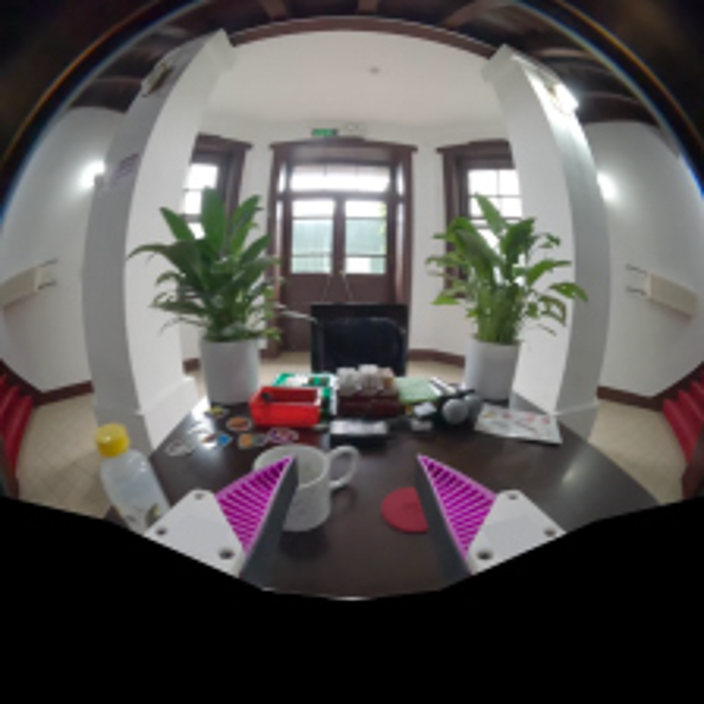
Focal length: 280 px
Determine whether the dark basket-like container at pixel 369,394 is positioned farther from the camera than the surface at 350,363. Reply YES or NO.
NO.
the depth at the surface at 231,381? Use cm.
61.1
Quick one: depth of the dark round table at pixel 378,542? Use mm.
270
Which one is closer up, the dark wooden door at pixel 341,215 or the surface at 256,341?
surface at 256,341
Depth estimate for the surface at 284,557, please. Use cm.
23.8
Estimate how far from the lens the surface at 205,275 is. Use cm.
51.0
